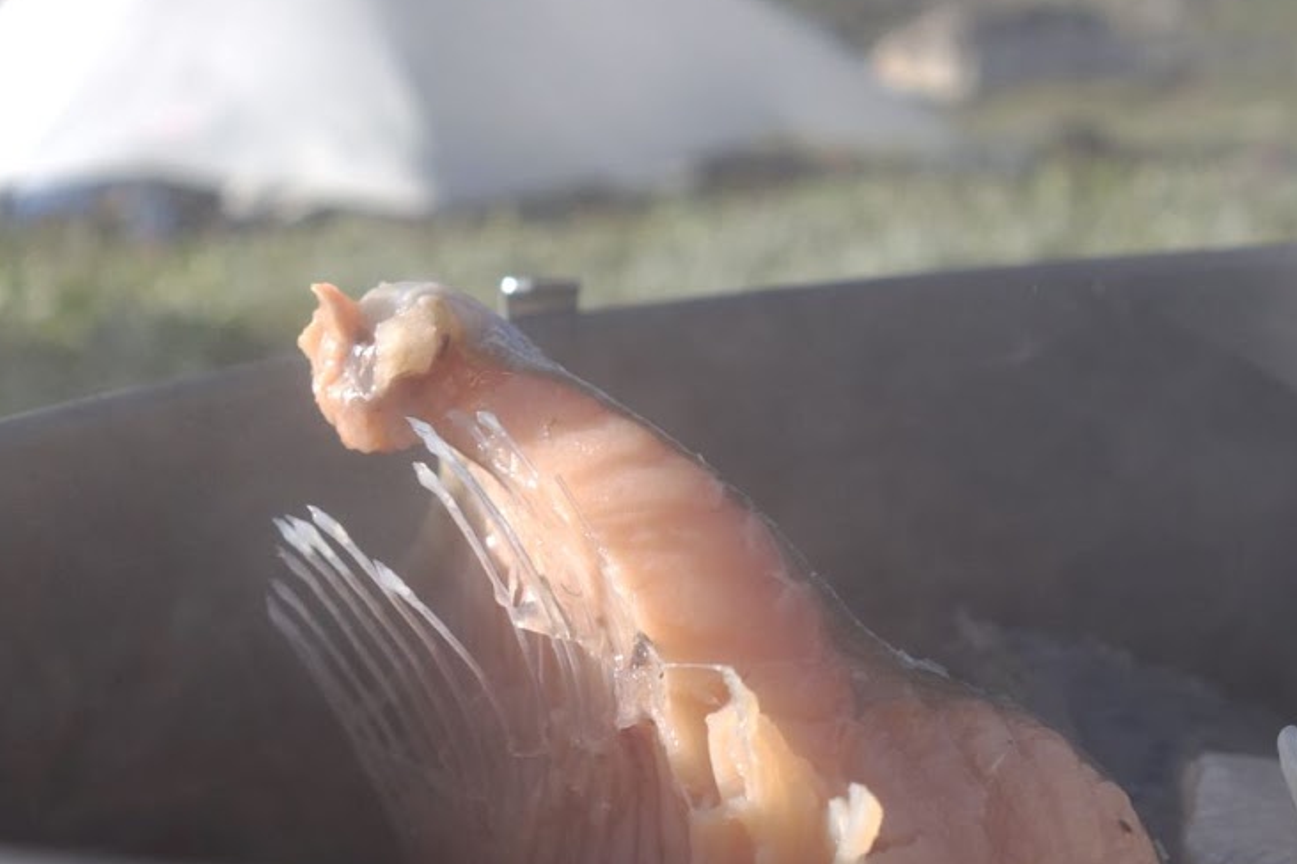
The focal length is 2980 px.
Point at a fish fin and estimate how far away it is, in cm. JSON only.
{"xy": [410, 699], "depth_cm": 26.6}
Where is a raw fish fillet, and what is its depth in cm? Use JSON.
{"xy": [664, 667], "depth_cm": 23.9}
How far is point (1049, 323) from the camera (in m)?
0.321
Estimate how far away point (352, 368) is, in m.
0.239
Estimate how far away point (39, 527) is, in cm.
25.2
